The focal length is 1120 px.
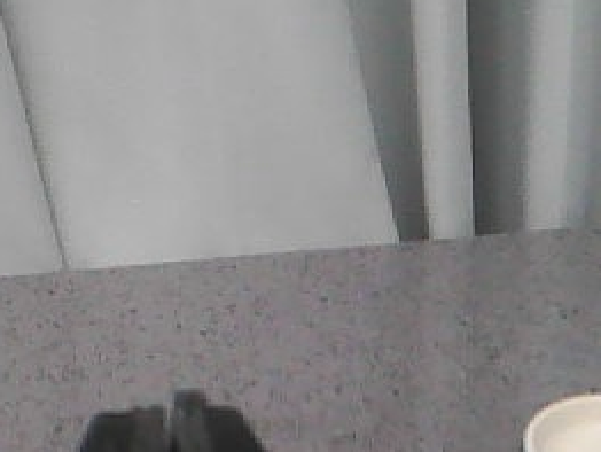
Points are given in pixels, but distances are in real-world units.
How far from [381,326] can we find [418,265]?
0.071m

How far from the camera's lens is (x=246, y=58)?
59.3 cm

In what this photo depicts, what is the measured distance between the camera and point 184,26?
58.7cm

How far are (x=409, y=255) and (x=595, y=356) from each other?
5.26 inches

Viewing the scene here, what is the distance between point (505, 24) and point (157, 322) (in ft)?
0.824

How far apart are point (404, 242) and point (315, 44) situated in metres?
0.133

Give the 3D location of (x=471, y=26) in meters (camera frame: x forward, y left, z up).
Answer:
(0.634, -0.093, 0.109)

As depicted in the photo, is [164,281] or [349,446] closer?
[349,446]

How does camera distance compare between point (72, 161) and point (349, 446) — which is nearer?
point (349, 446)

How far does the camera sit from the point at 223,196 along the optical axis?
63.1 centimetres

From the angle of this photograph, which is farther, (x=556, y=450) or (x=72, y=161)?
(x=72, y=161)

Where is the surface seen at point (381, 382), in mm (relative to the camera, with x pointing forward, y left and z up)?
(519, -36, -71)

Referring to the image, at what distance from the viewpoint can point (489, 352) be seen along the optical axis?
0.539m

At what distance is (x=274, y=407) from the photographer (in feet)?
1.652

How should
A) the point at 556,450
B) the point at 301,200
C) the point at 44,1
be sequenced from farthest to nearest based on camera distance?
the point at 301,200, the point at 44,1, the point at 556,450

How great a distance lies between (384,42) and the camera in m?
0.620

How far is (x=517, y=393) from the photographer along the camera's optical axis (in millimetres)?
507

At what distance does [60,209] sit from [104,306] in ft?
0.236

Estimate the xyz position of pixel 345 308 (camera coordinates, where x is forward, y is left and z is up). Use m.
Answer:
(0.582, -0.022, -0.042)

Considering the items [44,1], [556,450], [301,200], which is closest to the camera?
[556,450]

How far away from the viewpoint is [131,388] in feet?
1.713

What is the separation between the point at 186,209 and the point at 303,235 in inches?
2.69

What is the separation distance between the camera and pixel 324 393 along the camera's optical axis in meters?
0.513
